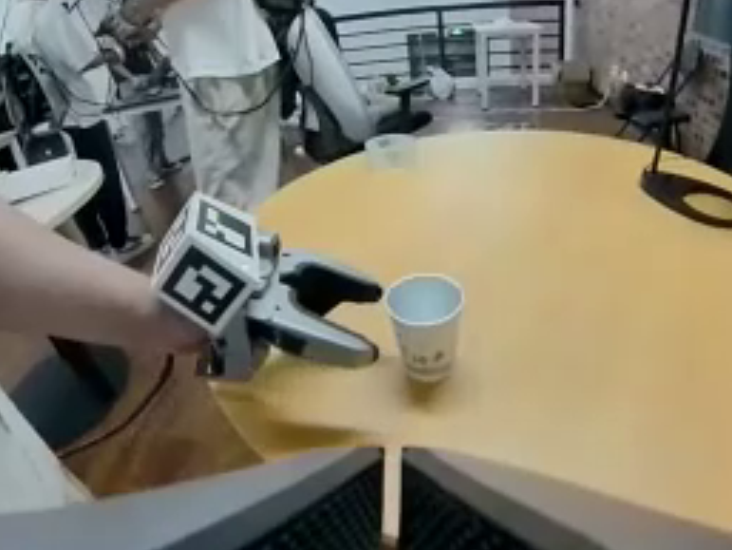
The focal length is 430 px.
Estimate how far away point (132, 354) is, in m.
1.496
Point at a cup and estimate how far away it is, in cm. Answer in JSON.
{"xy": [422, 306], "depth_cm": 41.3}
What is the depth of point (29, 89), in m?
1.504
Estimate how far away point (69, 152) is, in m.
1.682
